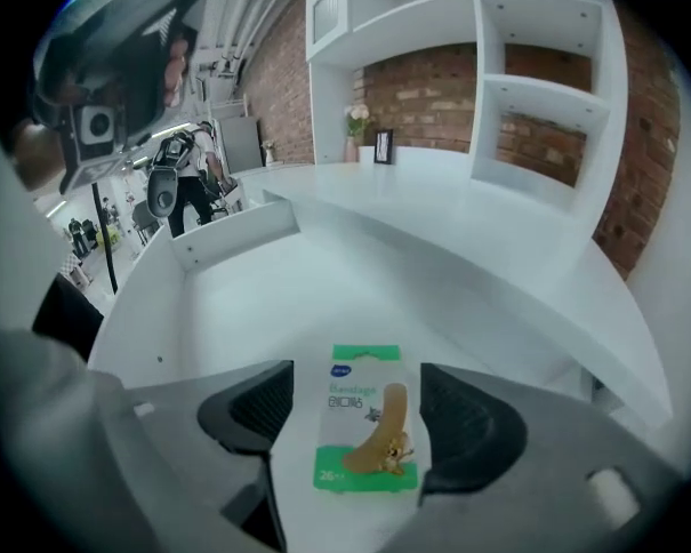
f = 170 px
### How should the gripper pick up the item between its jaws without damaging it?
Grip its sides gently, without crushing it.

### camera distance: the spot at pixel 330,286 less than the flat bandage packet near 366,384?
No

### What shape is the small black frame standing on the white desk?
Rectangular

### The white open drawer box near 233,231 and the spot at pixel 391,357: which of them is farther from the lens?
The white open drawer box near 233,231

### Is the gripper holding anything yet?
No, its jaws are open on either side of a green and white bandage packet, without clearly gripping it.

